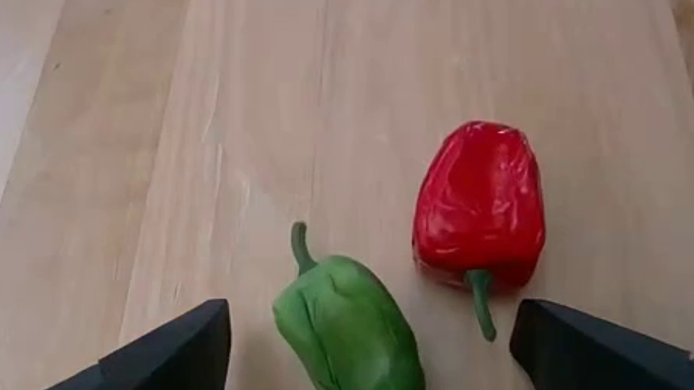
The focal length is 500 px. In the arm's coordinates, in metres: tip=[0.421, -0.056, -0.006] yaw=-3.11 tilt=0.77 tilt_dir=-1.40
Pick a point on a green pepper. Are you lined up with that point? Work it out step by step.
Green pepper: at (349, 344)
Where the gripper would land if it went straight down: (374, 329)
Gap right in the picture ~ -0.003 m
Gap up in the picture ~ -0.007 m
Picture right, in the arm's axes = (cos(yaw), sin(yaw)) = (cos(-3.11), sin(-3.11)) = (-1.000, -0.032)
Picture up, in the arm's axes = (-sin(yaw), cos(yaw)) = (0.032, -1.000)
Move = gap right * picture right + gap up * picture up = -0.003 * (-1.000, -0.032) + (-0.007) * (0.032, -1.000) = (0.003, 0.007) m
Target = tip + move = (0.421, -0.056) + (0.003, 0.007) = (0.424, -0.049) m
Length of the move = sqrt(0.003**2 + 0.007**2) = 0.008 m
Lined up (within 0.02 m)? 0.008 < 0.02, so yes
